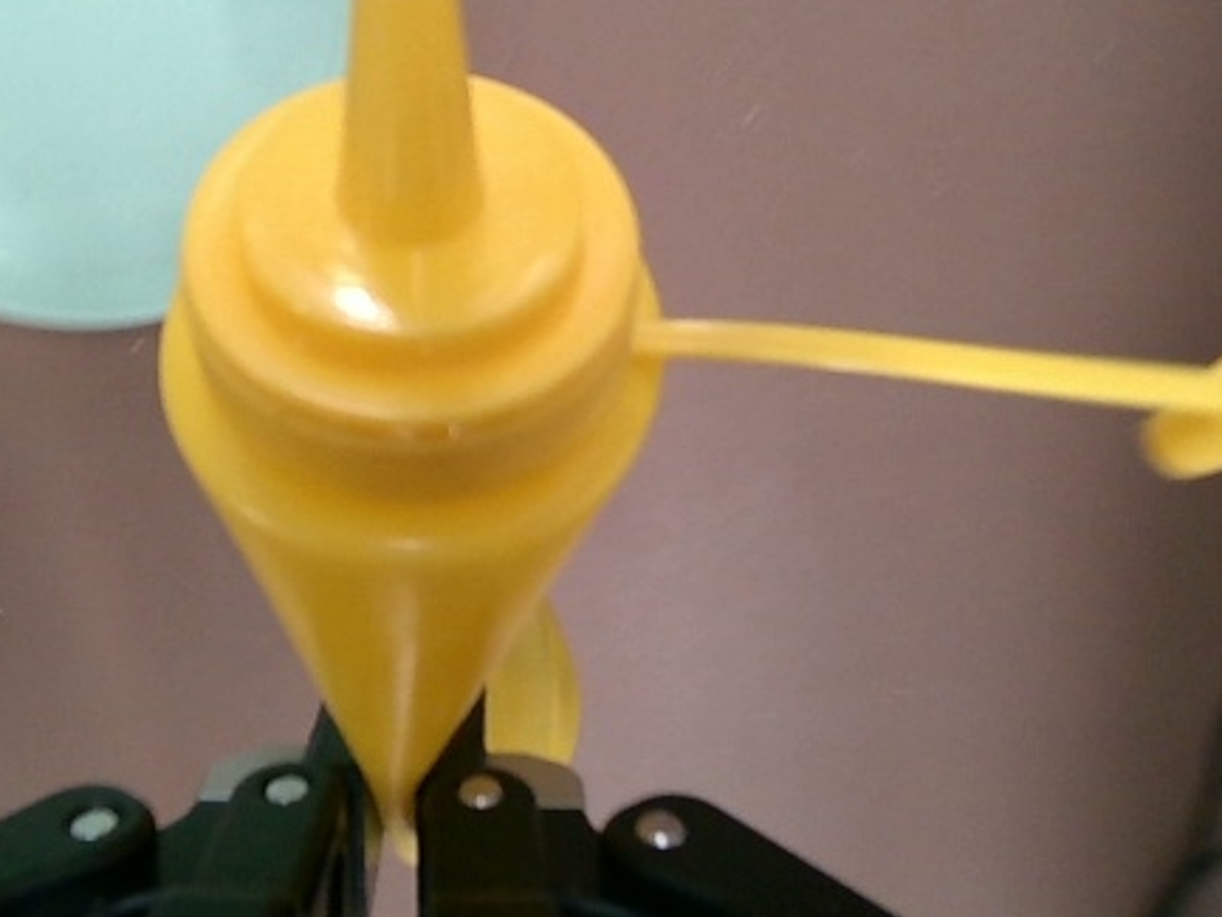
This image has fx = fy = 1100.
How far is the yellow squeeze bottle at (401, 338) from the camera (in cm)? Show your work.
Physical size ~ 5.0 cm
Opposite edges: (186, 458), (633, 210)
Size in pixels = sqrt((633 - 186)**2 + (458 - 210)**2) = 511 px
Distance = focal length * physical size / size in pixels = 1100 * 5.0 / 511 = 10.8 cm
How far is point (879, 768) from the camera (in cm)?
44.1
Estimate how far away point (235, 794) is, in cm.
11.7
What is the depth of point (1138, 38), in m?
0.333
